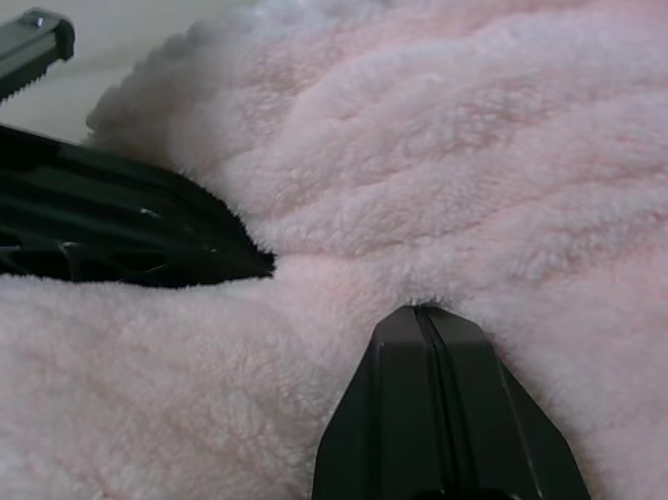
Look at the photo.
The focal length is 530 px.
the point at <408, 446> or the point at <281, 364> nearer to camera point at <408, 446>
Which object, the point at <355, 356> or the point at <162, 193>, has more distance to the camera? point at <162, 193>
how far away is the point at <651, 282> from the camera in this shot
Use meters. 0.079
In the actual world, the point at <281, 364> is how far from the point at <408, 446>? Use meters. 0.029
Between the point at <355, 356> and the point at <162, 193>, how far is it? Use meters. 0.055
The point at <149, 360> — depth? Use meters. 0.080
